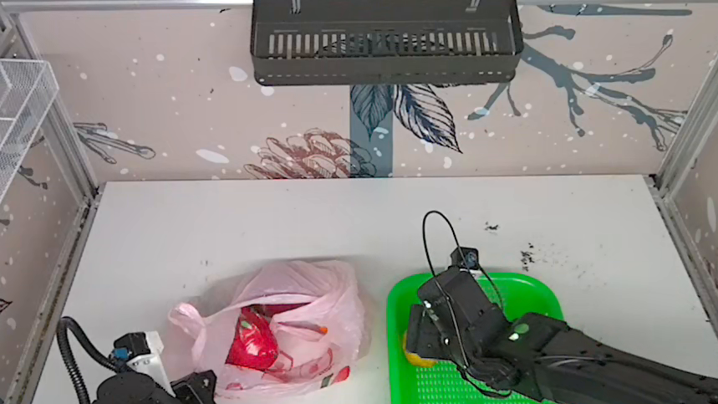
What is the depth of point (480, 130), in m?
1.220
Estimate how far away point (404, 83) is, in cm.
114.0
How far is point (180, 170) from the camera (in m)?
1.275
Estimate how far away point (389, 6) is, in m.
0.963
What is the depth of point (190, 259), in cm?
113.0
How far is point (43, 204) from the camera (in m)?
1.157
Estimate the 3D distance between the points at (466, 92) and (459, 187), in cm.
19.9
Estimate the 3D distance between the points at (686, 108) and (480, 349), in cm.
80.3
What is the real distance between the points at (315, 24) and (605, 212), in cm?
67.8
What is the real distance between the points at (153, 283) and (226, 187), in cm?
27.5
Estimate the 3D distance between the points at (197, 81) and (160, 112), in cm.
10.5
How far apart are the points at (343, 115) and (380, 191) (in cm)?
17.6
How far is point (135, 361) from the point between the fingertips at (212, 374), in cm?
13.1
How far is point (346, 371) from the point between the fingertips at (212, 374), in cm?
18.5
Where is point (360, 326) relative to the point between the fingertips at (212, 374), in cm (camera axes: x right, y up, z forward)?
20.0, 5.6, 5.2
